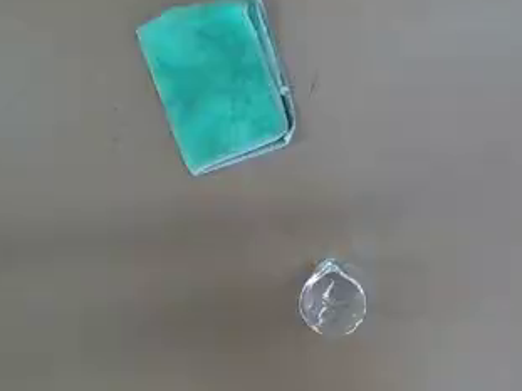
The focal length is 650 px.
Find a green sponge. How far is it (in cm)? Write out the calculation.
Position in the image: (219, 83)
Endpoints: (193, 4), (246, 158)
Span in pixels = √((246 - 193)² + (158 - 4)²) = 163 px
Physical span ≈ 14.8 cm
Depth = focal length · physical span / span in pixels = 650 · 14.8 / 163 = 59.0 cm
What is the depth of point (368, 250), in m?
0.638
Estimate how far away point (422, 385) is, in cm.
65.6
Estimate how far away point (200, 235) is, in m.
0.642
